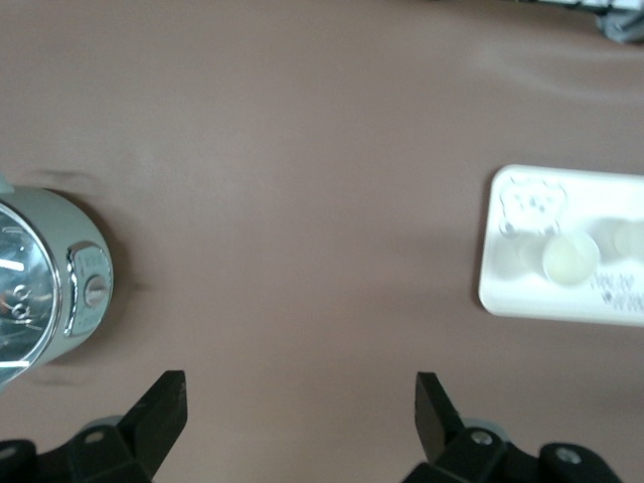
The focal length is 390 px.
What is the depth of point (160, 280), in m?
0.584
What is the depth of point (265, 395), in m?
0.605
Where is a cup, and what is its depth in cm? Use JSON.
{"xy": [570, 258], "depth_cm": 53.5}
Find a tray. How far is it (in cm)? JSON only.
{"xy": [523, 296], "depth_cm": 59.8}
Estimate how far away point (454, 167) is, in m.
0.578
